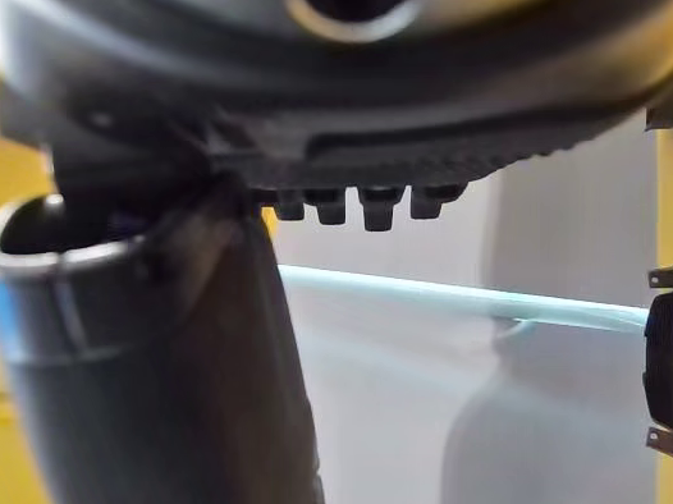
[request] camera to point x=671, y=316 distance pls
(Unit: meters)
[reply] Approximately 0.094 meters
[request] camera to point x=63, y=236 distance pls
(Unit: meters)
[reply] Approximately 0.064 meters
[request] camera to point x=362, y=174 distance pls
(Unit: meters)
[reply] Approximately 0.073 meters
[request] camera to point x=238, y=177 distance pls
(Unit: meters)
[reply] Approximately 0.070 meters
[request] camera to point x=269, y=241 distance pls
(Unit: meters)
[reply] Approximately 0.084 meters
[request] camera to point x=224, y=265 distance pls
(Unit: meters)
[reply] Approximately 0.074 meters
